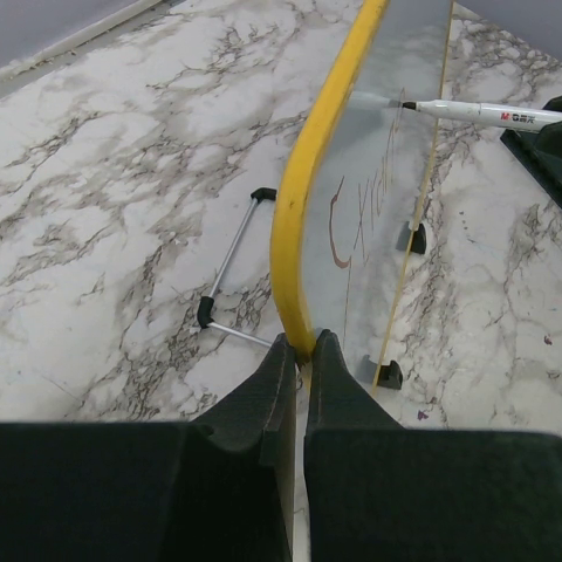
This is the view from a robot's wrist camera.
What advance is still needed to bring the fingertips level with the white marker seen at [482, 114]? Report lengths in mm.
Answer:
114 millimeters
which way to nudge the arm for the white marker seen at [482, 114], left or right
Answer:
Right
